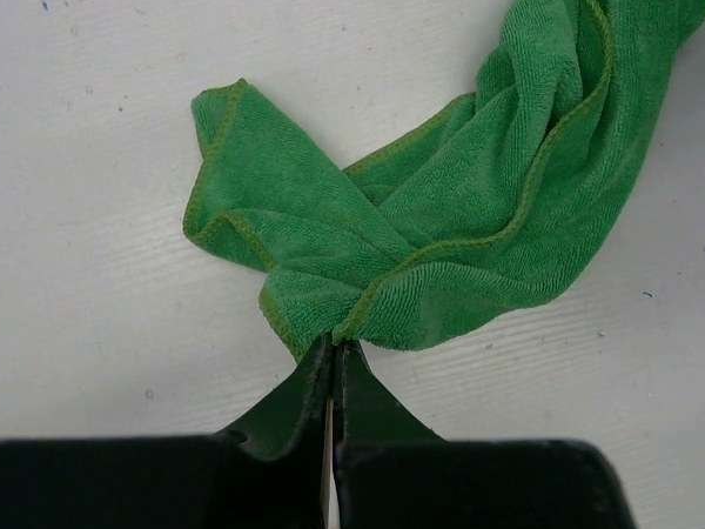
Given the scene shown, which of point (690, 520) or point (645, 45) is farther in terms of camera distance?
point (690, 520)

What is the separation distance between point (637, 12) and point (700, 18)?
37 mm

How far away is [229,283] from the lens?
0.755ft

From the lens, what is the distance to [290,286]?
0.608 ft

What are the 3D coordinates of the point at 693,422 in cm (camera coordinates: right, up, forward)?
(17.5, -8.1, 22.7)

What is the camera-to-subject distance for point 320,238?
0.684ft

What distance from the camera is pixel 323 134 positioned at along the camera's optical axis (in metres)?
0.229

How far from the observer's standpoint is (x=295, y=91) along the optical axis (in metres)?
0.229

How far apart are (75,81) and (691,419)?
0.356 meters

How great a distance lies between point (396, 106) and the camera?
22.8cm

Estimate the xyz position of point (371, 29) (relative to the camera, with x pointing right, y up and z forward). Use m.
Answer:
(0.010, 0.117, 0.228)

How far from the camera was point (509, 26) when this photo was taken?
202 millimetres

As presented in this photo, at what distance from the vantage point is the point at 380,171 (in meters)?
0.224

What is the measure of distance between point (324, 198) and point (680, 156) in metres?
0.182

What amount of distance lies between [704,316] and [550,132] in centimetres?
12.9

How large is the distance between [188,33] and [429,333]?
0.617ft

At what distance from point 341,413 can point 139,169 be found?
7.64 inches

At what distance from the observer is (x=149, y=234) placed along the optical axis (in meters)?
0.231

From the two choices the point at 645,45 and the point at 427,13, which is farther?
the point at 427,13

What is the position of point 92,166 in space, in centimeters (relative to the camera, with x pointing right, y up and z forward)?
(-13.0, 4.9, 23.1)
